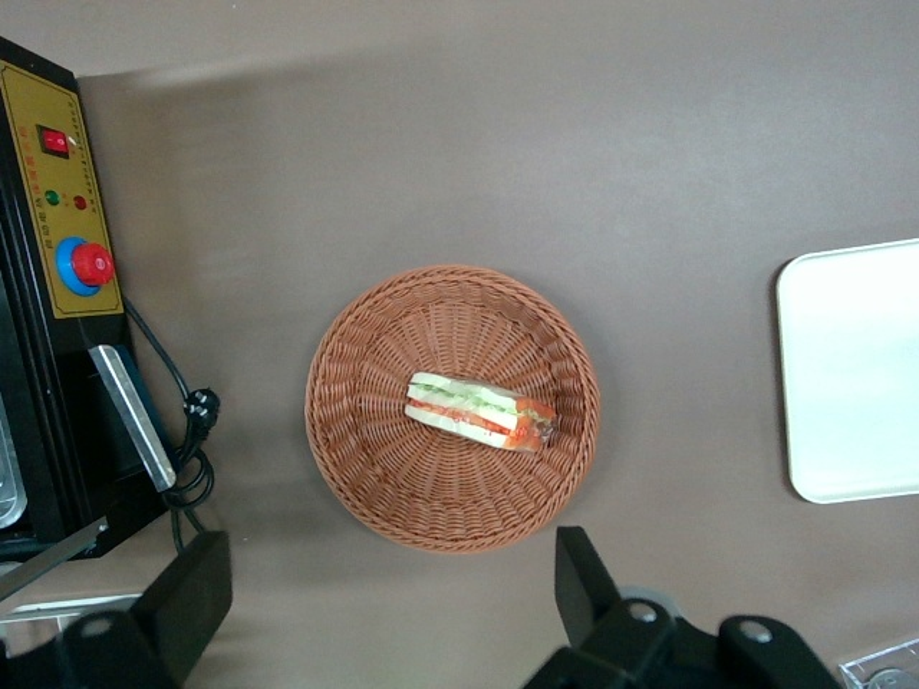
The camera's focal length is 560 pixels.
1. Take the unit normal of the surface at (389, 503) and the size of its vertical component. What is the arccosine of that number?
60°.
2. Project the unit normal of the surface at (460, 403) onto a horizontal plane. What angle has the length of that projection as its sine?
48°.
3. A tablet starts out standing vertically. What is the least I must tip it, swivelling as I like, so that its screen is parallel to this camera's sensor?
83°.
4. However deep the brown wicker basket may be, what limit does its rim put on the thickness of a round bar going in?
272 mm.
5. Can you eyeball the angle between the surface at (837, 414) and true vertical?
89°.
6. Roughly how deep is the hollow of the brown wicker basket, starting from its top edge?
44 mm.
